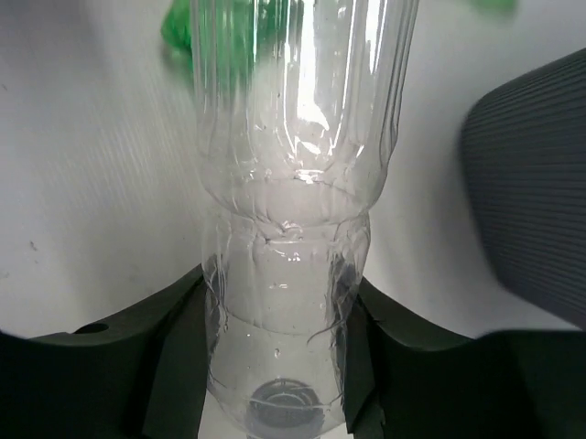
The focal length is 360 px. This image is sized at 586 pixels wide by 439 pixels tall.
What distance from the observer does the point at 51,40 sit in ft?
0.792

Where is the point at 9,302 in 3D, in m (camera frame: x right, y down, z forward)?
(-0.204, 0.056, 0.255)

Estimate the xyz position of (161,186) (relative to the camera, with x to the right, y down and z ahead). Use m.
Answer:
(-0.097, -0.029, 0.264)

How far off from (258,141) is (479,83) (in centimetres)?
25.0

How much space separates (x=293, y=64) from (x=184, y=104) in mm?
157

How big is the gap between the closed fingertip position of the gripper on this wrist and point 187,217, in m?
0.142

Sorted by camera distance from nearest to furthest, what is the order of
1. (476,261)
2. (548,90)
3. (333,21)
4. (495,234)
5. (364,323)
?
(364,323) < (333,21) < (548,90) < (495,234) < (476,261)

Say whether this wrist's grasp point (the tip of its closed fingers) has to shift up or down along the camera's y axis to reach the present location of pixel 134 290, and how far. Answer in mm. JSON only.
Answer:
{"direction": "down", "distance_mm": 33}

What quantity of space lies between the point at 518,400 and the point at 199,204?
10.11 inches

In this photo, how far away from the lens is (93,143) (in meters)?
0.253

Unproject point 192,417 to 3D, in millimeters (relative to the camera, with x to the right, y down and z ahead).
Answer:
(-29, 55, 101)

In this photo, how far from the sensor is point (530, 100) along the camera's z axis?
0.756 ft

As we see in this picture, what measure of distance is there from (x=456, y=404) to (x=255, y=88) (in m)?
0.116

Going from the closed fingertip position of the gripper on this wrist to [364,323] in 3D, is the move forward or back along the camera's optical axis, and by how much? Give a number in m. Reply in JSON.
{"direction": "back", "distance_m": 0.064}

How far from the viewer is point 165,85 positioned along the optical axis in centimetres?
25.6

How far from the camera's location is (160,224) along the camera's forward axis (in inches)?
10.49

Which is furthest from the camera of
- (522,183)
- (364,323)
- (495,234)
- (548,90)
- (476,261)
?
(476,261)

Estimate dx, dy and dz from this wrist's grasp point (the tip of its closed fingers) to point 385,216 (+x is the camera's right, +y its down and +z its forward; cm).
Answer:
(8.3, -2.4, 14.6)

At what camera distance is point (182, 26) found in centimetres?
21.7

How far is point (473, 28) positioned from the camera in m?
0.291

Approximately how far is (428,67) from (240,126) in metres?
0.223

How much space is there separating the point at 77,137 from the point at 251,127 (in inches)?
7.20

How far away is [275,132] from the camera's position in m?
0.134

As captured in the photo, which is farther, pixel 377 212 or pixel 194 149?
pixel 377 212

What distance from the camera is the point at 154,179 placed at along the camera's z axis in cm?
26.2

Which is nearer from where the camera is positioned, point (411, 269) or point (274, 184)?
point (274, 184)
